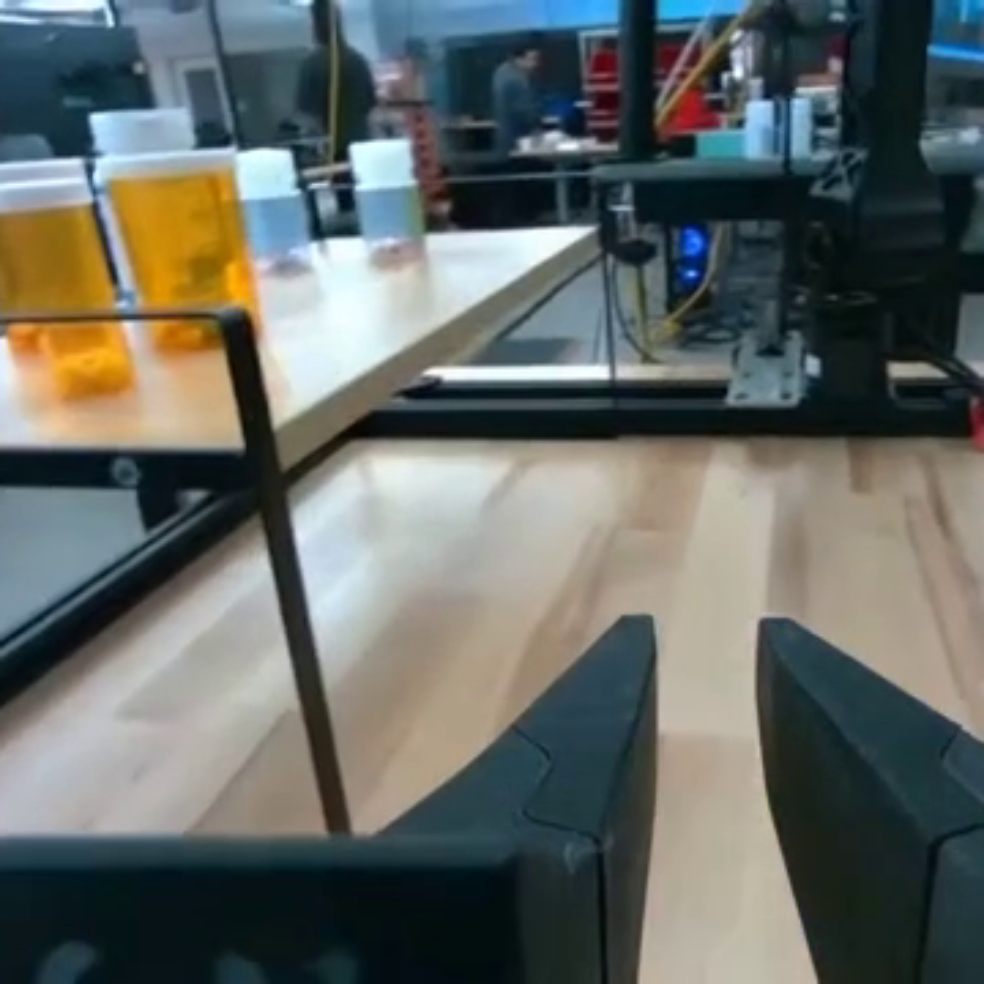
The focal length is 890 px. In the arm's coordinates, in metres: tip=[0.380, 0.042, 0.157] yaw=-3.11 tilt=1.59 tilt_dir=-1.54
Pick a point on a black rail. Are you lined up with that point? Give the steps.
Black rail: pixel (296, 602)
Going straight down, the gripper lands: below the picture
Offset right in the picture: about -0.100 m
Offset up in the picture: about 0.112 m
Picture right, in the arm's axes = (cos(yaw), sin(yaw)) = (cos(-3.11), sin(-3.11)) = (-1.000, -0.032)
Picture up, in the arm's axes = (-sin(yaw), cos(yaw)) = (0.032, -1.000)
Move = offset right * picture right + offset up * picture up = -0.100 * (-1.000, -0.032) + 0.112 * (0.032, -1.000) = (0.104, -0.109) m
Goal = tip + move = (0.380, 0.042) + (0.104, -0.109) = (0.484, -0.067) m
Length of the move = sqrt(0.104^2 + (-0.109)^2) = 0.151 m
Lined up (within 0.02 m)? 0.151 >= 0.02, so no
